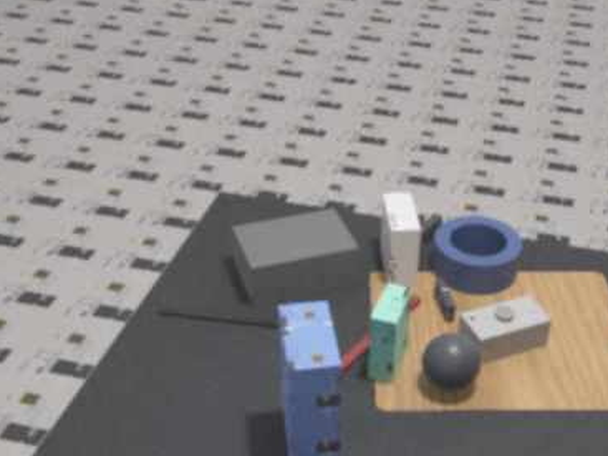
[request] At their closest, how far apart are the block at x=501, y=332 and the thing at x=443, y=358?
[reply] ~14 mm
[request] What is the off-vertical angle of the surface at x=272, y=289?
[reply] ~0 deg
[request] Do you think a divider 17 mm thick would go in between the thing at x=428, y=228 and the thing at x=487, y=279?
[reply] yes
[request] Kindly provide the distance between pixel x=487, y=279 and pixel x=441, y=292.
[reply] ~68 mm
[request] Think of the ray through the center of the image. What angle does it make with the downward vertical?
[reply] ~56 deg
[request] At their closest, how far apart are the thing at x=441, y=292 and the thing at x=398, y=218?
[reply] ~30 mm
